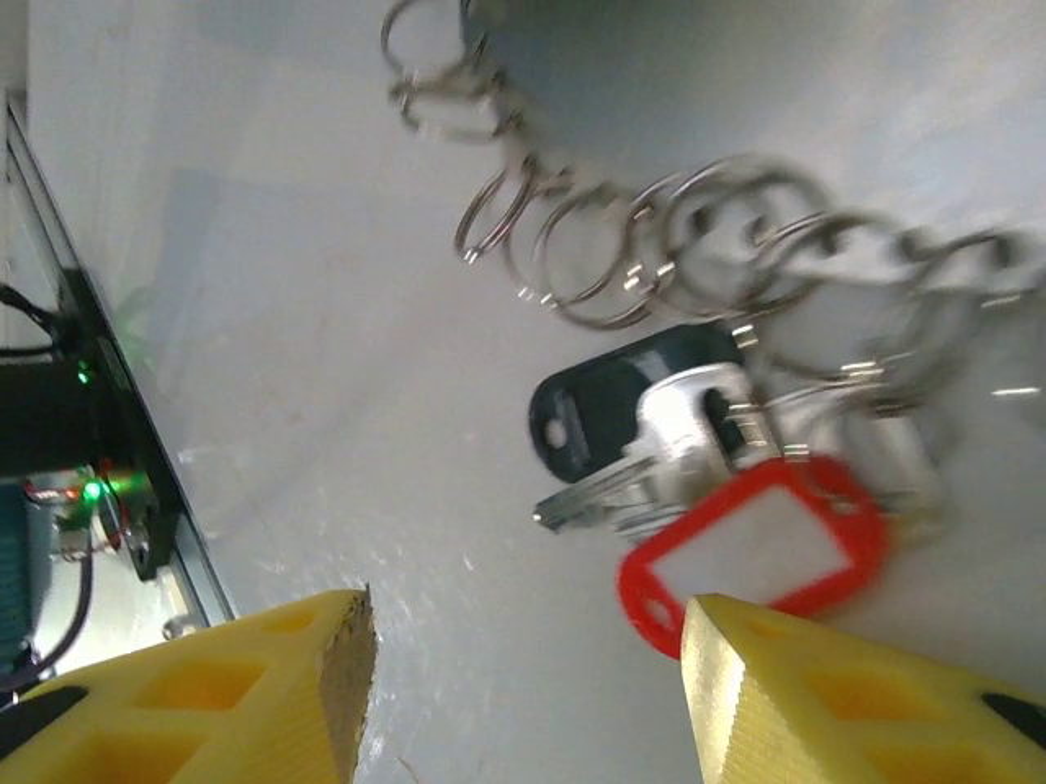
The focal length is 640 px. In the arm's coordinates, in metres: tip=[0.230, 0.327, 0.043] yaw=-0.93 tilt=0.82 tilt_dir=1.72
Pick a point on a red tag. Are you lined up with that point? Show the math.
Red tag: at (768, 539)
Spot straight below the gripper: (638, 568)
Error right in the picture ≈ 0.023 m
Error up in the picture ≈ 0.011 m
Picture right, in the arm's axes = (cos(yaw), sin(yaw)) = (cos(-0.93), sin(-0.93)) = (0.598, -0.802)
Picture up, in the arm's axes = (-sin(yaw), cos(yaw)) = (0.802, 0.598)
Move = error right × picture right + error up × picture up = 0.023 × (0.598, -0.802) + 0.011 × (0.802, 0.598) = (0.023, -0.012) m
Target = tip + move = (0.230, 0.327) + (0.023, -0.012) = (0.253, 0.315) m
Distance to move = √(0.023² + (-0.012)²) = 0.026 m
Lined up (within 0.02 m)? 0.026 ≥ 0.02, so no
